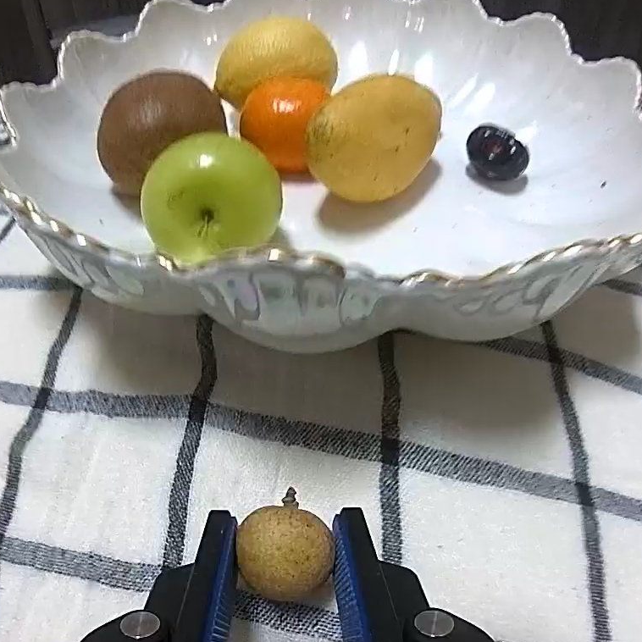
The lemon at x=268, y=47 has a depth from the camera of 21.0 cm.
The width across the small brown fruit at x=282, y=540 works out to 2.2 cm.
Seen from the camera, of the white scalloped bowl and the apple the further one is the white scalloped bowl.
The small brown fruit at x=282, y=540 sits 11.1 cm from the camera.
